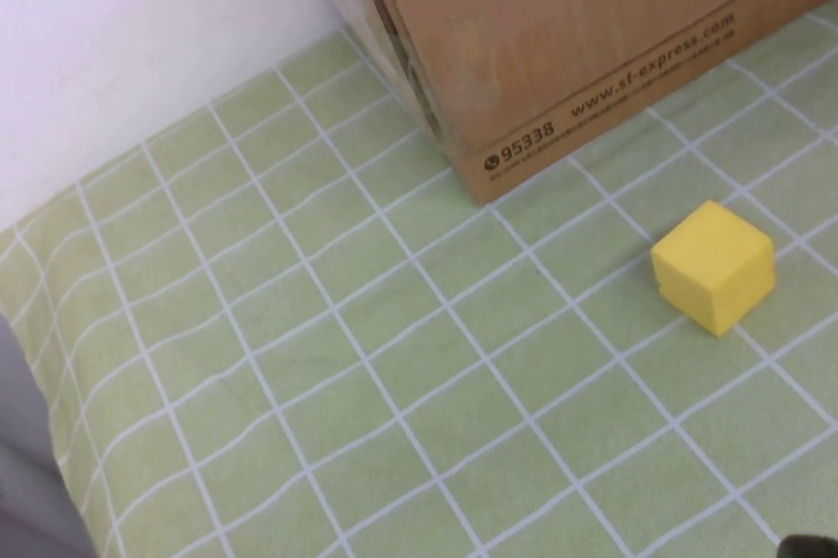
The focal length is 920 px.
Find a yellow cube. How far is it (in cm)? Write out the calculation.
Pixel: (716, 261)
Edge pixels: (672, 304), (756, 228)
Span in pixels = sqrt((756 - 672)**2 + (304 - 228)**2) = 113 px
Real span ~ 4.9 cm
Distance from the camera = focal length * real span / span in pixels = 920 * 4.9 / 113 = 39.9 cm
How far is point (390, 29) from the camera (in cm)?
38.8
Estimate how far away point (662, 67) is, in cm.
46.6
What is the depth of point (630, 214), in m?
0.45
